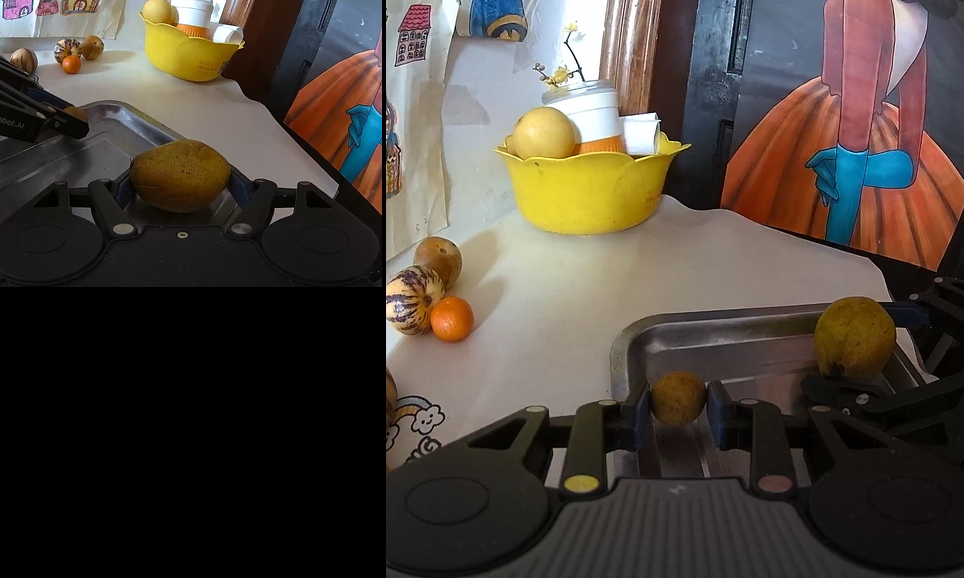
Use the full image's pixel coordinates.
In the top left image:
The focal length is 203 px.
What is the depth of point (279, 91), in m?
0.58
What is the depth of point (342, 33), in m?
0.38
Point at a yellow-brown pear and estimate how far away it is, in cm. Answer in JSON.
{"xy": [180, 175], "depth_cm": 10.9}
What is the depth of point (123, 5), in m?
0.38
